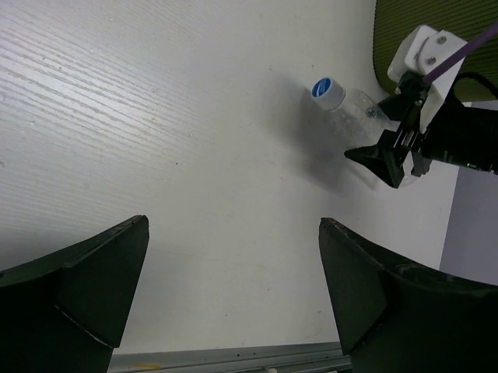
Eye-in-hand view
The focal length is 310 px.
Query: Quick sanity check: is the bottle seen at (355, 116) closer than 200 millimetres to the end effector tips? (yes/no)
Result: No.
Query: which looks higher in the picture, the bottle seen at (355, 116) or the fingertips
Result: The bottle seen at (355, 116).
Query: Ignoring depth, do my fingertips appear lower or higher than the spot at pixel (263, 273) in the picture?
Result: Higher.
